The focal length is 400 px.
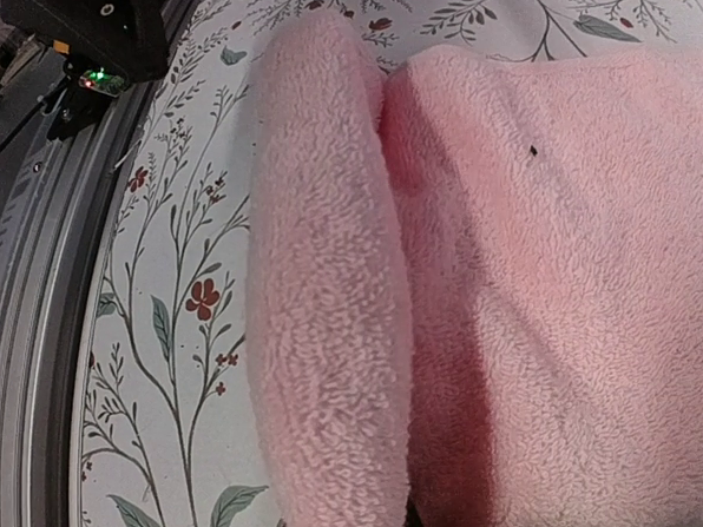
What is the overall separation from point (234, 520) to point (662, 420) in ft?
0.411

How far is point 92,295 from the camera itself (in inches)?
6.61

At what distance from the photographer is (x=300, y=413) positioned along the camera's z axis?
6.6 centimetres

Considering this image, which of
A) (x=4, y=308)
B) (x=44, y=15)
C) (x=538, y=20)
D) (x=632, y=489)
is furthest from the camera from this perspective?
(x=4, y=308)

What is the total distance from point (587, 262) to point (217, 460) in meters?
0.126

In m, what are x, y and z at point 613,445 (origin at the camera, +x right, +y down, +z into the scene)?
(0.058, 0.040, 0.069)

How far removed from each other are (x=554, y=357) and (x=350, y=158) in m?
0.065

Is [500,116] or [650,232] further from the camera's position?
[500,116]

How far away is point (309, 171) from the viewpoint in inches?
3.37

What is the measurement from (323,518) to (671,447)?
3.05 inches

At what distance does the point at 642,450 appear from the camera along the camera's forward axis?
0.217ft

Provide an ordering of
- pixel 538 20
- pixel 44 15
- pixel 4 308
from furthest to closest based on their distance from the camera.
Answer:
1. pixel 4 308
2. pixel 538 20
3. pixel 44 15

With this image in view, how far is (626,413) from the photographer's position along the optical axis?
7.1 centimetres

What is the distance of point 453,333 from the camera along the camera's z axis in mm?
93

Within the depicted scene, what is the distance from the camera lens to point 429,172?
109 mm

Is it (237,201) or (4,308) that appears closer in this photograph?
(237,201)

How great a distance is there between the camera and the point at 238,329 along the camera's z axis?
0.443 feet

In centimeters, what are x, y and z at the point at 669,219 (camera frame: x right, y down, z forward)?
(9.0, -1.3, 8.9)

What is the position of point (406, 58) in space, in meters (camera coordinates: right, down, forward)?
(0.025, -0.093, 0.165)

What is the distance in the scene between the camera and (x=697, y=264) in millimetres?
81

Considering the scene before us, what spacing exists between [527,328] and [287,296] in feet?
0.183

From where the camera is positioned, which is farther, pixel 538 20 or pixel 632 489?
pixel 538 20
